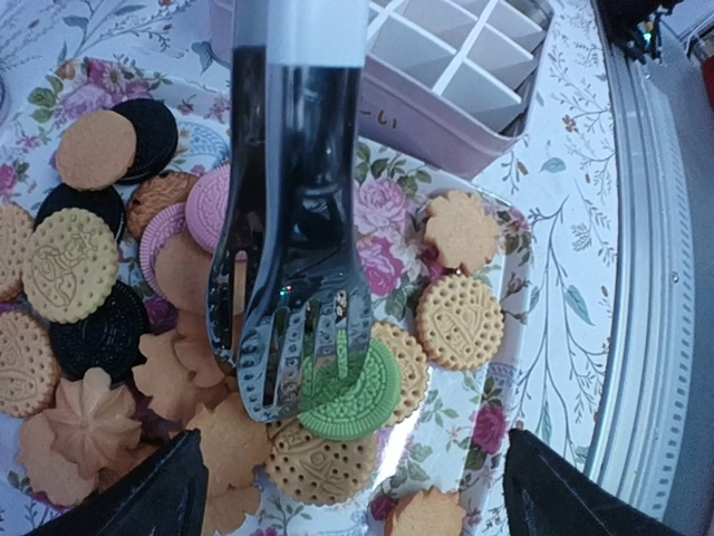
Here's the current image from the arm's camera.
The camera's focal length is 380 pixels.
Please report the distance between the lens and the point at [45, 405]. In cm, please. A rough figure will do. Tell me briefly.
The point at [45, 405] has a depth from the camera of 12 centimetres.
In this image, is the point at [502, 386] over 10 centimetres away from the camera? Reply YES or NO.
YES
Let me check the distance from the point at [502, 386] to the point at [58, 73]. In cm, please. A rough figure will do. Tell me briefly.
Going straight from the point at [502, 386] to the point at [58, 73] covers 29 centimetres.
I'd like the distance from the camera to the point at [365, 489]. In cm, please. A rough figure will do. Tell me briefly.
The camera is separated from the point at [365, 489] by 15 centimetres.
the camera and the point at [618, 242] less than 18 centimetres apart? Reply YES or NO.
NO
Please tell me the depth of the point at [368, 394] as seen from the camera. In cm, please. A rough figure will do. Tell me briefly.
From the viewpoint of this photo, the point at [368, 394] is 14 centimetres away.
